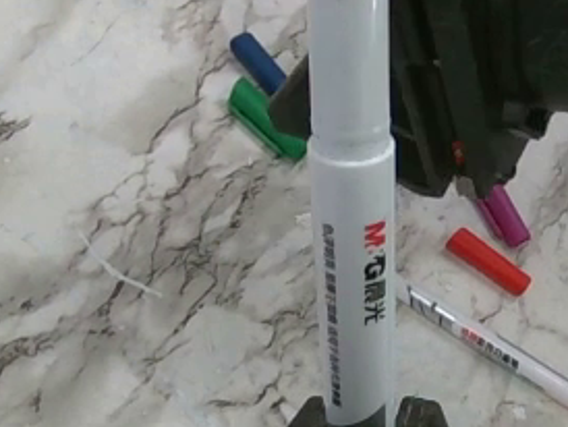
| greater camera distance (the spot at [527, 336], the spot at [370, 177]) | spot at [527, 336] |
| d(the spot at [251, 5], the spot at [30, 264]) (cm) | 17 |
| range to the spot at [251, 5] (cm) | 40 |
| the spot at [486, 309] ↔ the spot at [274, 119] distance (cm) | 13 |
